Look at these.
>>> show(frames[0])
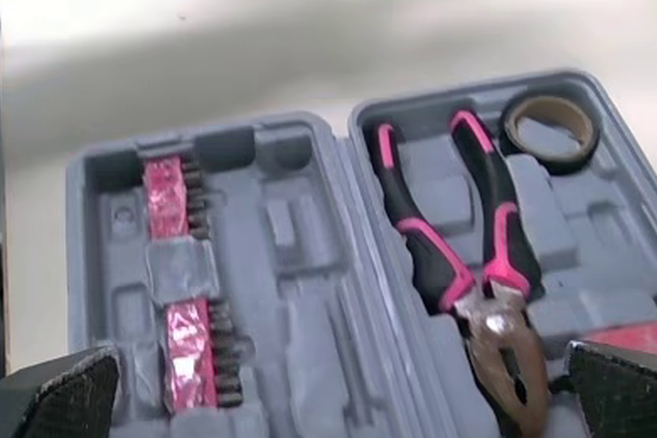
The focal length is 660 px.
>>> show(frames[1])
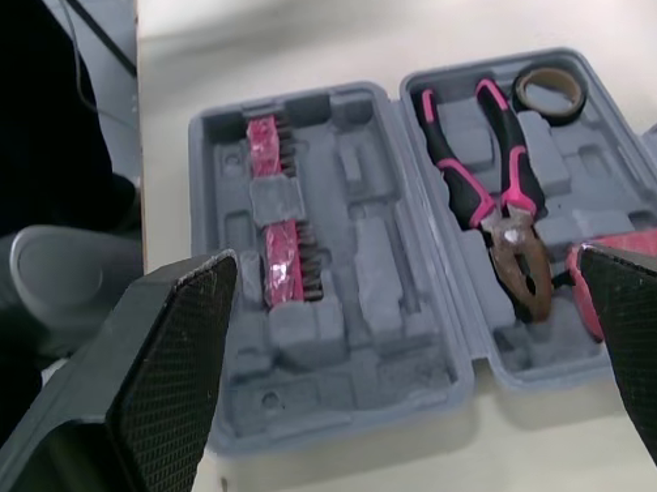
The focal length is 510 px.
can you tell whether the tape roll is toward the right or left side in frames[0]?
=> Right.
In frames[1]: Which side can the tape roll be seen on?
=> Right.
